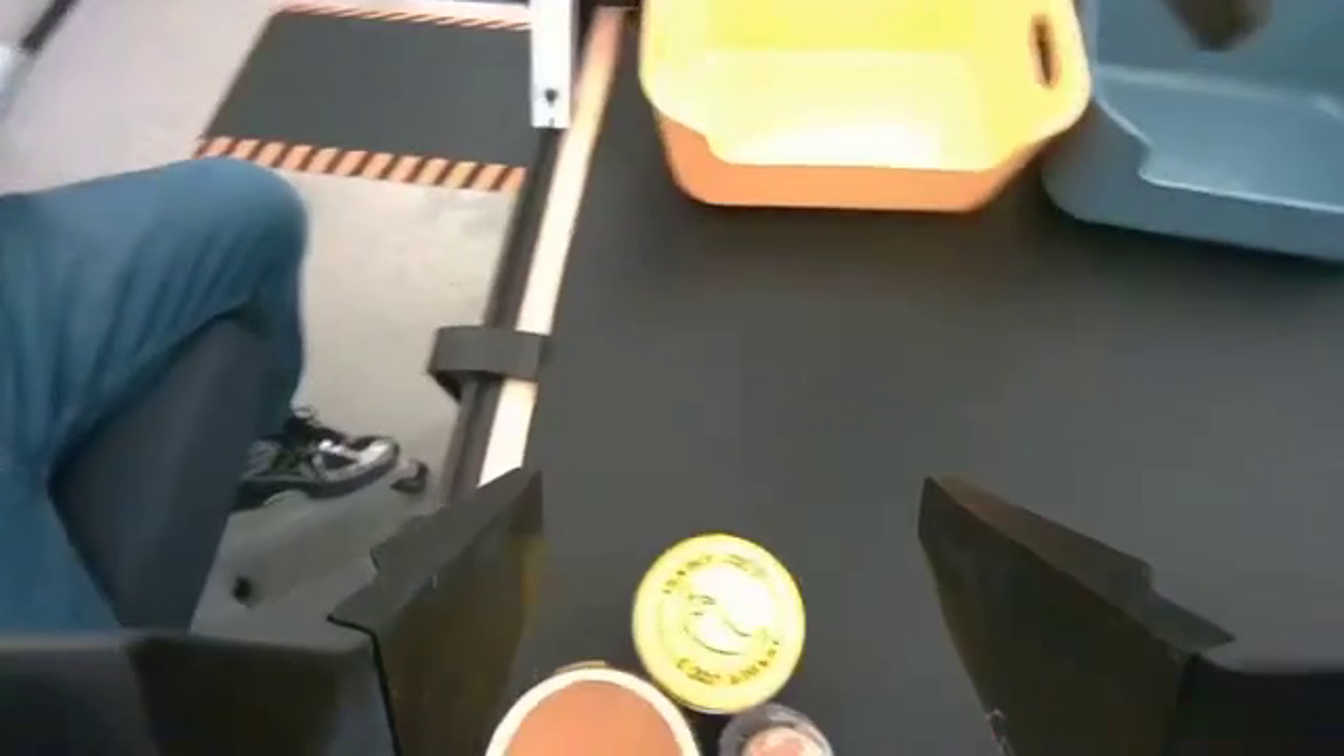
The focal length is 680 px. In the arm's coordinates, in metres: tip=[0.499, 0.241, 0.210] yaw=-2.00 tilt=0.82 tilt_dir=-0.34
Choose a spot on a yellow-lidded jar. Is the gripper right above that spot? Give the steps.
Yellow-lidded jar: pixel (719, 616)
Spot straight below the gripper: (741, 592)
Error right in the picture ≈ -0.006 m
Error up in the picture ≈ -0.006 m
Picture right, in the arm's axes = (cos(yaw), sin(yaw)) = (cos(-2.00), sin(-2.00)) = (-0.416, -0.909)
Picture up, in the arm's axes = (-sin(yaw), cos(yaw)) = (0.909, -0.416)
Move = error right · picture right + error up · picture up = -0.006 · (-0.416, -0.909) + (-0.006) · (0.909, -0.416) = (-0.003, 0.008) m
New position = tip + move = (0.499, 0.241) + (-0.003, 0.008) = (0.496, 0.249) m
Length of the move = √((-0.003)² + 0.008²) = 0.009 m
Lined up (within 0.02 m)? 0.009 < 0.02, so yes
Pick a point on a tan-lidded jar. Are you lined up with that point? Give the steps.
Tan-lidded jar: pixel (599, 721)
Spot straight below the gripper: (741, 592)
Error right in the picture ≈ -0.040 m
Error up in the picture ≈ -0.034 m
Picture right, in the arm's axes = (cos(yaw), sin(yaw)) = (cos(-2.00), sin(-2.00)) = (-0.416, -0.909)
Picture up, in the arm's axes = (-sin(yaw), cos(yaw)) = (0.909, -0.416)
Move = error right · picture right + error up · picture up = -0.040 · (-0.416, -0.909) + (-0.034) · (0.909, -0.416) = (-0.014, 0.051) m
New position = tip + move = (0.499, 0.241) + (-0.014, 0.051) = (0.485, 0.292) m
Length of the move = √((-0.014)² + 0.051²) = 0.053 m
Lined up (within 0.02 m)? 0.053 ≥ 0.02, so no
